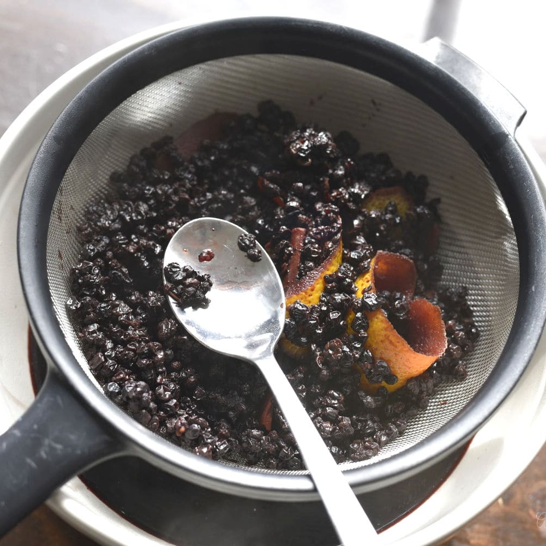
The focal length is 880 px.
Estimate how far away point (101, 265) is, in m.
0.345
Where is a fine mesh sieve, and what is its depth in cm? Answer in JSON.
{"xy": [331, 109], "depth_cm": 38.5}
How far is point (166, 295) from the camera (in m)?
0.340
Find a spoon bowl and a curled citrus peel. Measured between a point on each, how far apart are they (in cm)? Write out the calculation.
Spoon bowl: at (231, 292), depth ≈ 34.7 cm
Curled citrus peel: at (418, 323), depth ≈ 34.6 cm
Gap across the image ≈ 7.5 cm
Depth gap = 34.7 − 34.6 = 0.1 cm
Distance = √(gap across the image² + depth gap²) = √(7.5² + 0.1²) = 7.5 cm
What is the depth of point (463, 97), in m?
0.342
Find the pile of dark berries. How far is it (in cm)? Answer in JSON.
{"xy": [267, 206], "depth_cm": 36.6}
